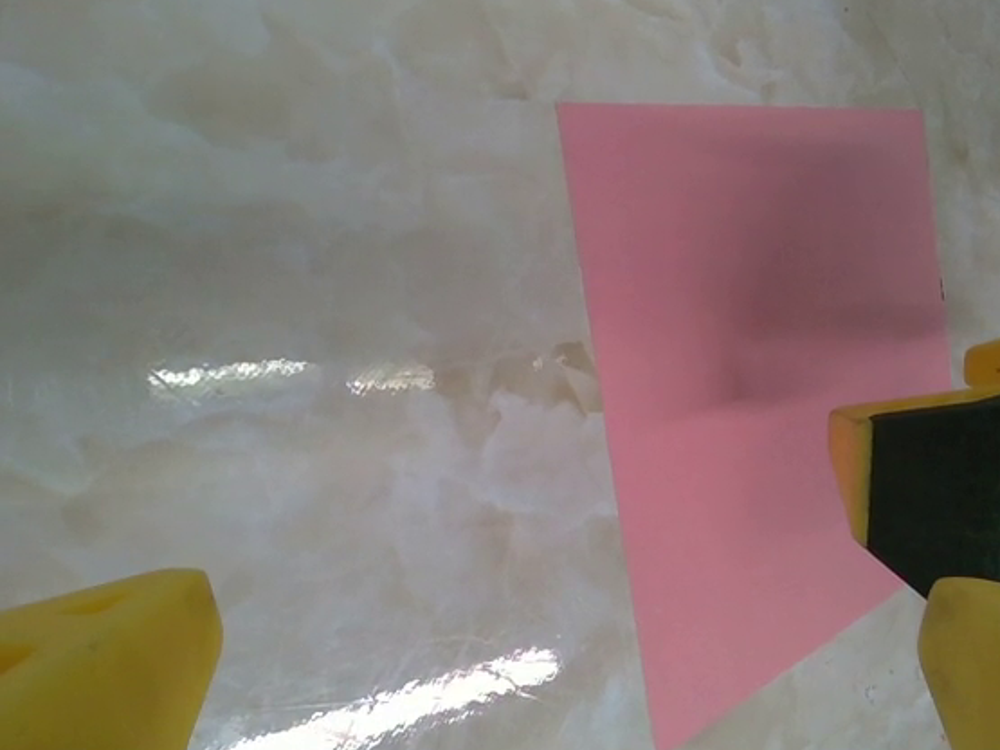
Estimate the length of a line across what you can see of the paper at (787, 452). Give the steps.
Actual size ≈ 18.8 cm
Edges: (738, 107), (815, 648)
Size in pixels = √((815 − 738)² + (648 − 107)²) = 546 px
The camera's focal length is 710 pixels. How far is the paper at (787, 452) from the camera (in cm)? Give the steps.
Depth = focal length × actual size / size in pixels = 710 × 18.8 / 546 = 24.4 cm
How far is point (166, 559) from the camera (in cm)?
13.5
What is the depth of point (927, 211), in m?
0.296
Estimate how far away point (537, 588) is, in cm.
18.4
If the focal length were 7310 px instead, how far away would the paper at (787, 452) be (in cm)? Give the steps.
Depth = focal length × actual size / size in pixels = 7310 × 18.8 / 546 = 251.7 cm
